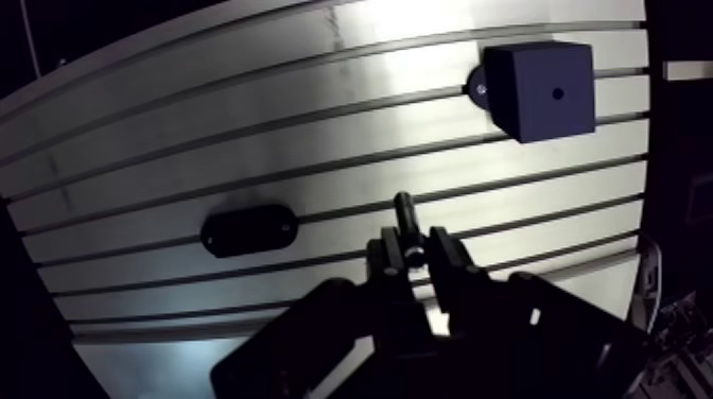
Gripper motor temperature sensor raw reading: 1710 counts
<question>What is the distance between the camera and point (185, 284) in m?</question>
<answer>0.446 meters</answer>
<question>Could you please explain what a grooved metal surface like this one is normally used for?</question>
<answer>It is normally used as a work surface where parts and fixtures can be fastened in place using the grooves.</answer>
<question>Distance from camera to point (455, 259): does it exceed 0.063 meters? (yes/no)</question>
<answer>yes</answer>
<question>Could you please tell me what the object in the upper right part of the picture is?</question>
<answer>It is a dark bluish-purple box-shaped block with a small round hole in its front face.</answer>
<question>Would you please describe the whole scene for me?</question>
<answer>A dark gripper reaches in from the bottom of the view over a pale metal surface with long parallel grooves, with a small dark cylindrical piece at its fingertips. A bluish box-shaped block and a flat black piece with rounded ends are on the surface. The surroundings are mostly dark, with some clutter at the lower right.</answer>
<question>The broad dark housing at (543, 93) and point (307, 201): which of them is farther from the lens?</question>
<answer>point (307, 201)</answer>
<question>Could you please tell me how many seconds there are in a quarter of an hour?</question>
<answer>900 seconds</answer>
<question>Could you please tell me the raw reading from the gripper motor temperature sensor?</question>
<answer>1710 counts</answer>
